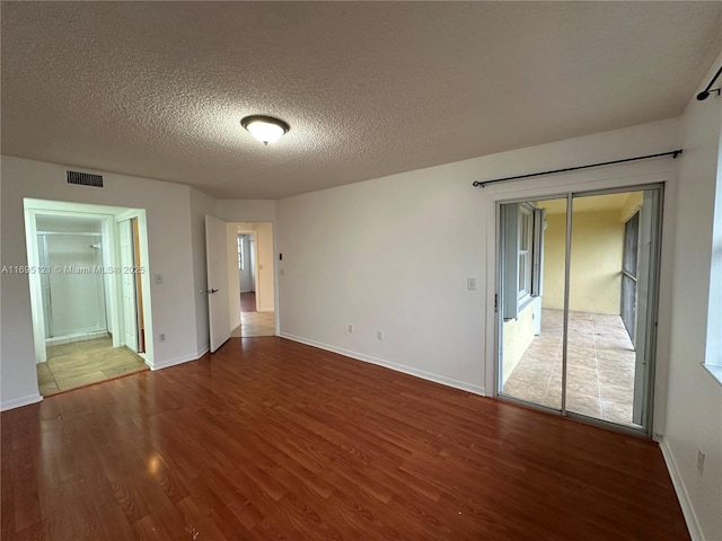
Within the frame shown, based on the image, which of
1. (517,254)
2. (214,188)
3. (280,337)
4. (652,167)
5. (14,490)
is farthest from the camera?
(280,337)

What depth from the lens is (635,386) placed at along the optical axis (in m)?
2.42

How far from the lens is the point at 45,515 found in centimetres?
166

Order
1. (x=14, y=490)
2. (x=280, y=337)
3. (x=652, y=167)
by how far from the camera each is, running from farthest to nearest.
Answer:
(x=280, y=337) > (x=652, y=167) > (x=14, y=490)

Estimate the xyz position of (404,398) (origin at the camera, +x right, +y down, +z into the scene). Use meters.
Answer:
(0.44, 1.31, 2.99)

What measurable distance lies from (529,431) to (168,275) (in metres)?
4.40

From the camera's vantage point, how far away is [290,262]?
16.6 ft

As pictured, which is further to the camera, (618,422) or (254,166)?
(254,166)

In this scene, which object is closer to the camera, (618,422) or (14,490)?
(14,490)

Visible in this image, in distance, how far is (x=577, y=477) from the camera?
1903 mm

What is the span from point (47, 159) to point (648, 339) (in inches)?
221

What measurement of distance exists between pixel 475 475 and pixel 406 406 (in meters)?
0.95

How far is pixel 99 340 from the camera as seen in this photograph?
5.10 metres

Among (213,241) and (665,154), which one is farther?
(213,241)

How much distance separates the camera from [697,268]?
168 cm

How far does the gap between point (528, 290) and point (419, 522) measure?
2.40m

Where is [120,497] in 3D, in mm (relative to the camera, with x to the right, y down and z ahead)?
(-1466, 1384, 1778)

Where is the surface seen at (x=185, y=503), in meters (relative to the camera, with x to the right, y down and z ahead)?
(-1.04, 1.38, 1.73)

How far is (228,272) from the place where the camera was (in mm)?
5621

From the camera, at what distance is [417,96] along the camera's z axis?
1825 millimetres

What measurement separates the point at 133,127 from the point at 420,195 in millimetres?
2679

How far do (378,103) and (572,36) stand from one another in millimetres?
1020

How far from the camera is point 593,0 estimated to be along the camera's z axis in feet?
3.71
